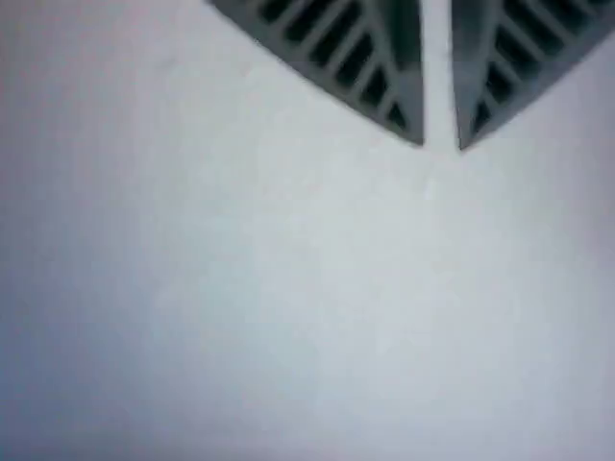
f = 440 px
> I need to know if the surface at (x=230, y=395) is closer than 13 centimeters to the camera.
nope
